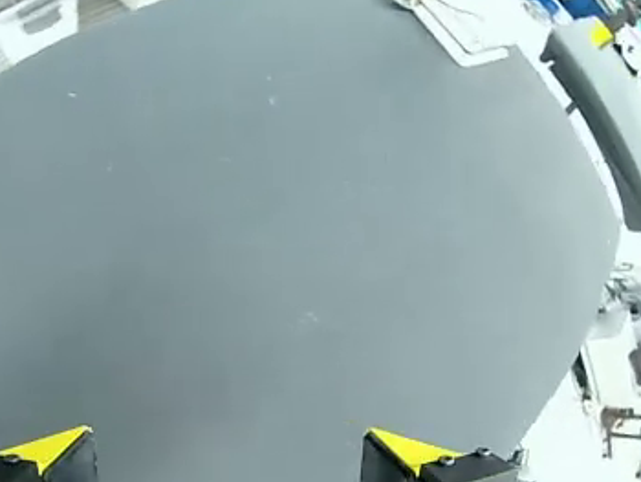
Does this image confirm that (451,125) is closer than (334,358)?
No

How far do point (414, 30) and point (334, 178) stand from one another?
13.18 inches

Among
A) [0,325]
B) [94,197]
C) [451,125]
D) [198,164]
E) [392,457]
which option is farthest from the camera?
[451,125]

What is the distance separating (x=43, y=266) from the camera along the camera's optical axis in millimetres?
255

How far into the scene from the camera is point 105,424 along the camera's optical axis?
23.9cm

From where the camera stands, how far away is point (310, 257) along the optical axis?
0.34 metres

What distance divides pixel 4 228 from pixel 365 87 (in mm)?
407

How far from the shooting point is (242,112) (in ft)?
1.20

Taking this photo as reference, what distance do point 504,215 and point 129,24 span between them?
50.2cm

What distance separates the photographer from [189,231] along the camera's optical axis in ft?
1.02

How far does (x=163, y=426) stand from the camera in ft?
0.84

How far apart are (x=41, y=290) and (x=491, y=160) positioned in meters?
0.54

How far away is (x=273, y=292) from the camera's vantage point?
0.32 meters

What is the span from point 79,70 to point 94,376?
0.998ft

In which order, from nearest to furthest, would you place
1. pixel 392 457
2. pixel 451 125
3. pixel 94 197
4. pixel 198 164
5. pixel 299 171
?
pixel 392 457 → pixel 94 197 → pixel 198 164 → pixel 299 171 → pixel 451 125

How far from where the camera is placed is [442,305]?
0.39 metres

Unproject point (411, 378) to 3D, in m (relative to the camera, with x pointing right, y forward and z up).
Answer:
(0.092, 0.351, -0.127)

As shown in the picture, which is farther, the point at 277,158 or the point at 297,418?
the point at 277,158

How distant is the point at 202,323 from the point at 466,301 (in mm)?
279

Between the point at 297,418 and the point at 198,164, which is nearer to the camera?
the point at 297,418

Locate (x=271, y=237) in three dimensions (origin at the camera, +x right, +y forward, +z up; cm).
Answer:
(-4.2, 33.7, 0.3)

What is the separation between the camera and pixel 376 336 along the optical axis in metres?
0.35

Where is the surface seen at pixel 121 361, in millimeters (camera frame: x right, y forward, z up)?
(-151, 259, -92)
